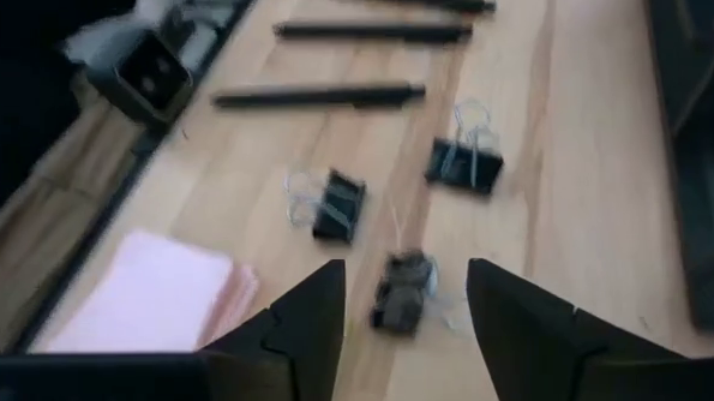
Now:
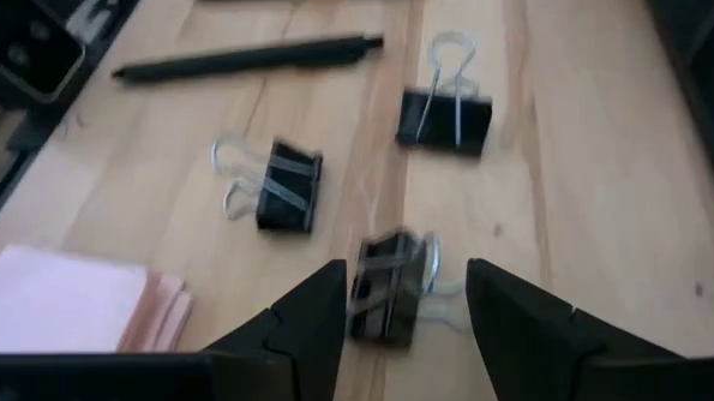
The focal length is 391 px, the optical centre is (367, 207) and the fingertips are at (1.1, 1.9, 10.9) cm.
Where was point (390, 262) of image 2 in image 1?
[406, 273]
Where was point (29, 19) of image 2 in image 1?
[156, 56]
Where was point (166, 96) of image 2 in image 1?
[250, 121]
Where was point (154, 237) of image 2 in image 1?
[236, 233]
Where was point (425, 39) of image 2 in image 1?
[460, 91]
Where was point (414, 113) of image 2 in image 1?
[441, 158]
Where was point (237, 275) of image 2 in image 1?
[294, 270]
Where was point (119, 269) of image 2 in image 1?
[212, 256]
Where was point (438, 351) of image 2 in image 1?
[435, 345]
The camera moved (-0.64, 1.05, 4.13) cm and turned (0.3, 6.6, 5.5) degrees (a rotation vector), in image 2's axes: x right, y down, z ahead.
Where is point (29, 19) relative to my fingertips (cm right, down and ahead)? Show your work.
Same point in image 1: (156, 56)
Lens distortion: small
Corrected for the turn = (156, 56) rotated by (-0.3, -6.6, -5.5) degrees = (79, 72)
Disparity in y = 72 - 19 = 53 px
Pixels from centre = 72 - 207 = -135 px
Depth = (focal length * move down - pixels from centre * move ahead) / disparity = (391 * 1.05 - (-135) * 4.13) / 53 = (410.55 - (-557.55)) / 53 = 968.1 / 53 = 18.3 cm
Right of the camera ~ -16.0 cm
Down from the camera ~ -8.9 cm
Offset = (right, down, depth) - fingertips = (-16.0, -8.9, 18.3) - (1.1, 1.9, 10.9) = (-17.1, -10.8, 7.4) cm
Between the fingers? no
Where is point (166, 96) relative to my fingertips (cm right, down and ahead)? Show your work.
Same point in image 1: (250, 121)
Lens distortion: small
Corrected for the turn = (250, 121) rotated by (-0.3, -6.6, -5.5) degrees = (191, 134)
Disparity in y = 134 - 96 = 38 px
Pixels from centre = 134 - 207 = -73 px
Depth = (focal length * move down - pixels from centre * move ahead) / disparity = (391 * 1.05 - (-73) * 4.13) / 38 = (410.55 - (-301.49)) / 38 = 712.04 / 38 = 18.7 cm
Right of the camera = (x - centre x) * depth / focal length = (166 - 367) * 18.7 / 391 = -9.6 cm
Down from the camera = (y - centre y) * depth / focal length = (96 - 207) * 18.7 / 391 = -5.3 cm
Offset = (right, down, depth) - fingertips = (-9.6, -5.3, 18.7) - (1.1, 1.9, 10.9) = (-10.7, -7.2, 7.8) cm
Between the fingers? no
